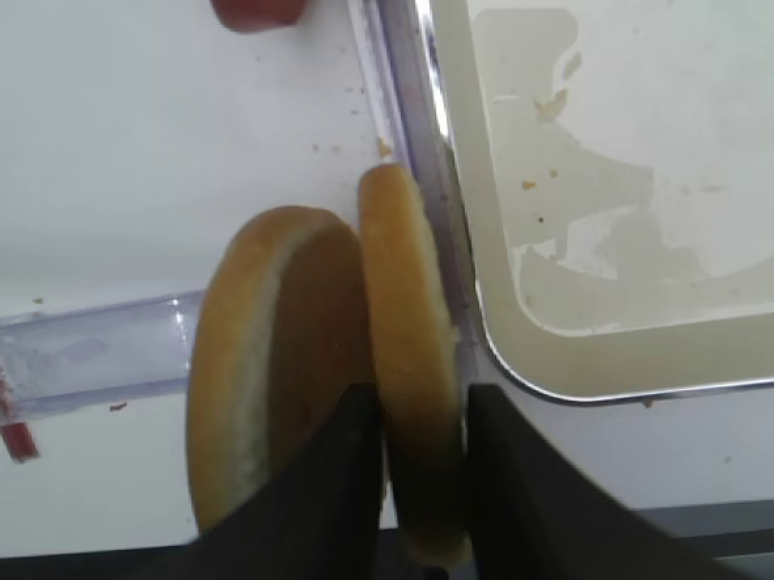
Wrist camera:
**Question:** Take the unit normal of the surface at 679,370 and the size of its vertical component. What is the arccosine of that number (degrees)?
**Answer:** 72

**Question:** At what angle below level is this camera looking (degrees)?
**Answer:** 67

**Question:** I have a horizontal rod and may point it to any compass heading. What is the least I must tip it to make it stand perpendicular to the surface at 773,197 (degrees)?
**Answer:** 90

